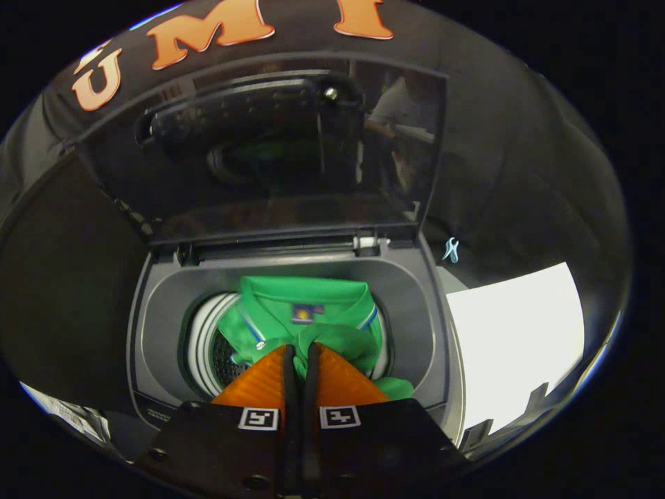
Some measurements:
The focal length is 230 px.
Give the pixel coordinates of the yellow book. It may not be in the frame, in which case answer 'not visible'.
not visible

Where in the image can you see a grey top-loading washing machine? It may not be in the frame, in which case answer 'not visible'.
156,319

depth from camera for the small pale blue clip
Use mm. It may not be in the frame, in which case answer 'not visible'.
about 1045 millimeters

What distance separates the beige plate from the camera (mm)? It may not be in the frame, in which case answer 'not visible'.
not visible

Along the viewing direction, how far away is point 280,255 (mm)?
about 260 millimeters

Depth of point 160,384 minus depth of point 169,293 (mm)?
about -82 millimeters

